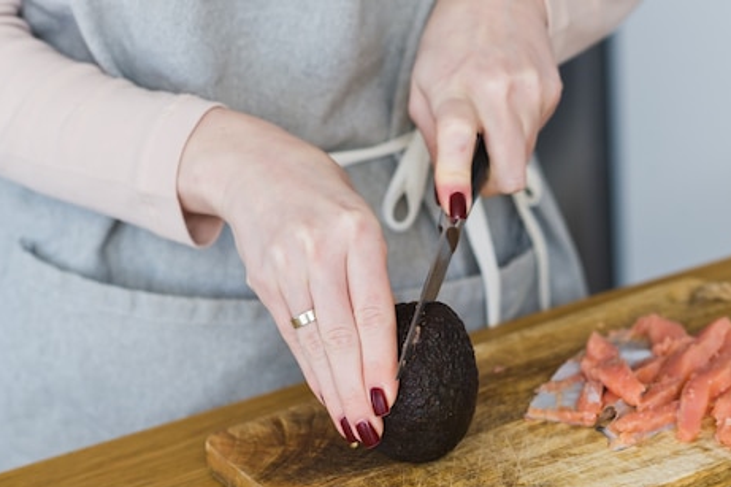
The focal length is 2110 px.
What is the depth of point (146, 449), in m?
1.273
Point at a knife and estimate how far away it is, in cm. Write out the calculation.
Position in the image: (444, 249)
Endpoints: (397, 376), (482, 141)
Size in the image = √((482 − 397)² + (376 − 141)²) = 250 px
Actual size ≈ 14.3 cm
Distance from the camera = focal length × actual size ÷ size in the image = 2110 × 14.3 ÷ 250 = 120.7 cm
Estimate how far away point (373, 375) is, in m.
1.149
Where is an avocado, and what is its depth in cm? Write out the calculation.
Position in the image: (432, 386)
Endpoints: (420, 462), (443, 303)
Size in the image = √((443 − 420)² + (462 − 303)²) = 161 px
Actual size ≈ 8.9 cm
Distance from the camera = focal length × actual size ÷ size in the image = 2110 × 8.9 ÷ 161 = 116.6 cm
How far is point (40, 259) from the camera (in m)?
1.413
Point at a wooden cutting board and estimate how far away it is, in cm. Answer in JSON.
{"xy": [525, 460], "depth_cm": 118.5}
